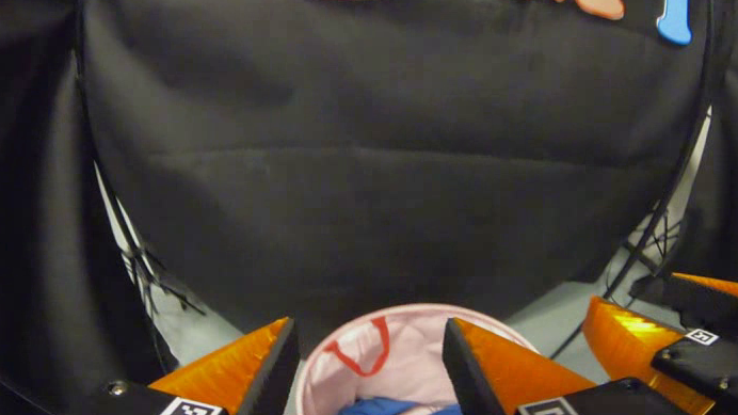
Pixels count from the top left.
Taking depth into account, what's the distance between the point at (233, 114) and the point at (335, 27)? -> 23.2 cm.
Work out how far the point at (80, 226) is from the camera's viewpoint. -> 45.3 cm.
whats closer to the camera the point at (335, 27) or the point at (637, 184) -> The point at (335, 27).
More than 40 cm between the camera and the point at (233, 114)? True or false? -> True.
So how far is the point at (80, 226) from the point at (113, 155)? -> 16.8 cm.
Is the point at (125, 80) less than 20 cm out from the lens? True or false? -> False.
How much distance separates the camera from the point at (322, 85)? -> 50.7 cm.
What depth would a depth sensor at the camera report for the point at (113, 155)? -> 50.9 cm.
